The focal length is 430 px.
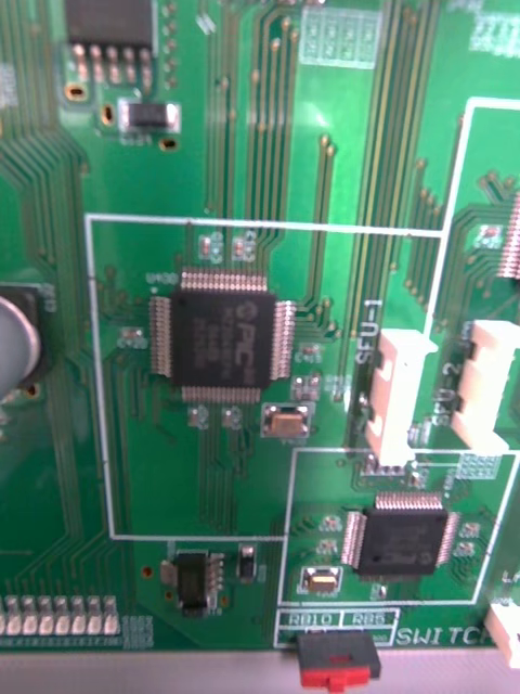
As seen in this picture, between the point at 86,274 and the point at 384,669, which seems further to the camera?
the point at 384,669

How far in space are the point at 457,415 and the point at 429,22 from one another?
36 mm

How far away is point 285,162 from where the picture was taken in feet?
0.121

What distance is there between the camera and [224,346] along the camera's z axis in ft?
0.136

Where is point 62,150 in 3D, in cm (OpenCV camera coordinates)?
(-1.6, -1.7, 3.6)

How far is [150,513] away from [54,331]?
23 millimetres

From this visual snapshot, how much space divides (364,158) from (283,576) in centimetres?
4.8

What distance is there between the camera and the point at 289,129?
36 millimetres

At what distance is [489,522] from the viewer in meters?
0.052

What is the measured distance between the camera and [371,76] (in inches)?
1.38

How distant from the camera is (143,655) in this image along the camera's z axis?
0.057 m

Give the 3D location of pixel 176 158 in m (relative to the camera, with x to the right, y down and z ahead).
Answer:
(-0.007, -0.016, 0.036)

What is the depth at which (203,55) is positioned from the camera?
1.34 inches

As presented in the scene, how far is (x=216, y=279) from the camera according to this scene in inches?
1.58

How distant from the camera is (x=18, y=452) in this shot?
0.045m

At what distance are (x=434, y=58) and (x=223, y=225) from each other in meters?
0.022

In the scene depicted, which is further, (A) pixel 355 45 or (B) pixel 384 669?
(B) pixel 384 669

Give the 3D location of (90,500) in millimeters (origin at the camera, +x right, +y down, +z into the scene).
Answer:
(-18, 17, 48)
